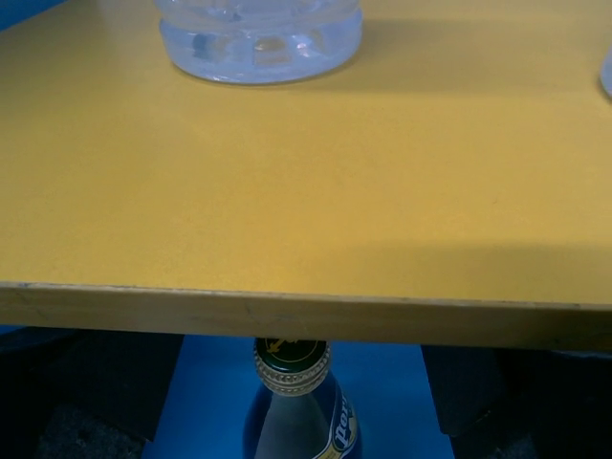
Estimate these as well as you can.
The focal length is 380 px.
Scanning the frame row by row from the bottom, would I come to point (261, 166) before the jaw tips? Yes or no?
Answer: no
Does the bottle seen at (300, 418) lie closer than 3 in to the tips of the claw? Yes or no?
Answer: yes
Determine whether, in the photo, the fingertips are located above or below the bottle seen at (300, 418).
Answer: above
